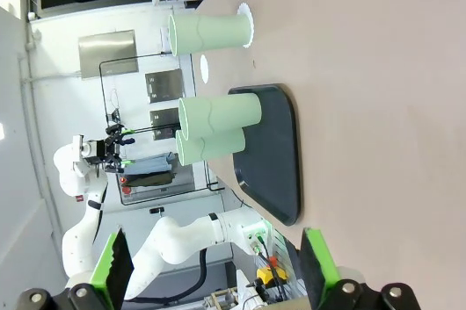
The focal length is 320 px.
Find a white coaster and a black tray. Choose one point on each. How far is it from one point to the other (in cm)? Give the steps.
White coaster: at (244, 9), depth ≈ 62.0 cm
Black tray: at (265, 167), depth ≈ 66.1 cm
Gap across the image ≈ 33.4 cm
Depth gap = 66.1 − 62.0 = 4.1 cm
Total distance = √(gap across the image² + depth gap²) = √(33.4² + 4.1²) = 33.7 cm
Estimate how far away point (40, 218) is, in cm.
366.2
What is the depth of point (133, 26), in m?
4.077
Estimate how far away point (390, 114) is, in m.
0.305
